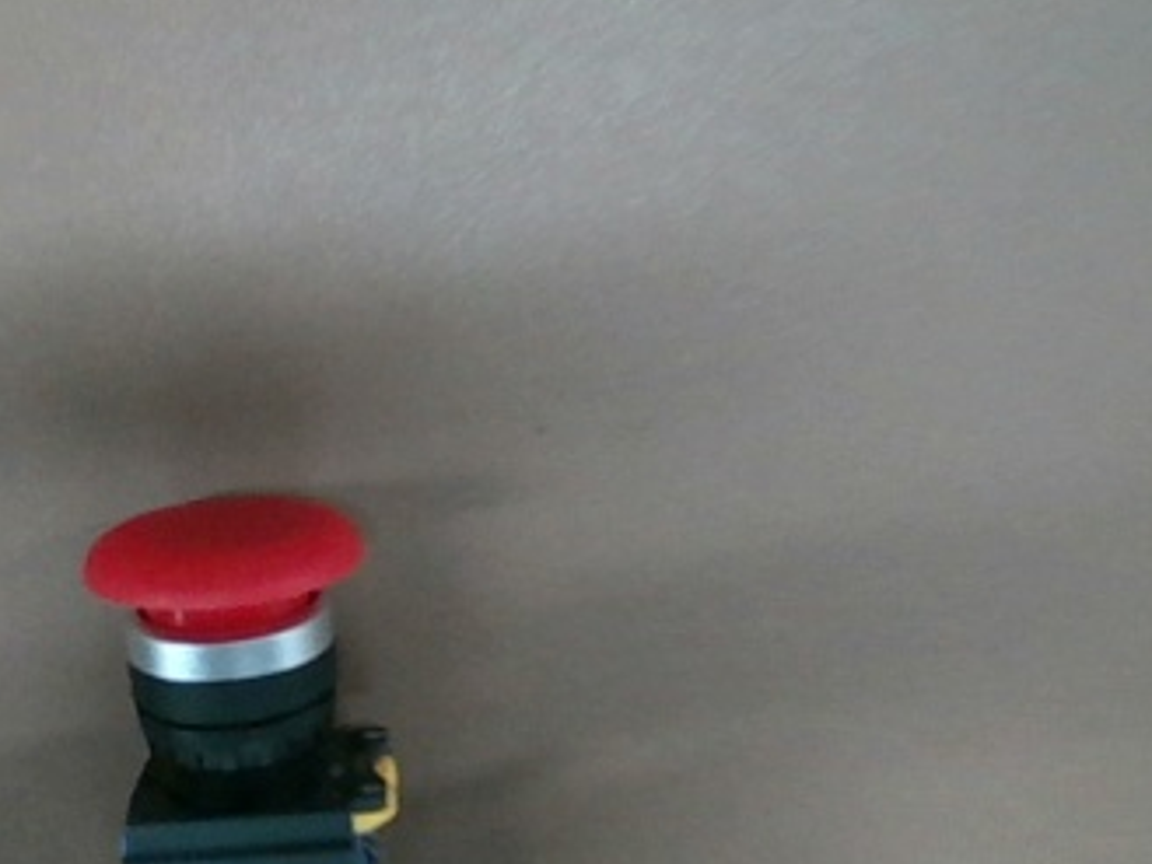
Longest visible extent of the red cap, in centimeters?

about 3.8 cm

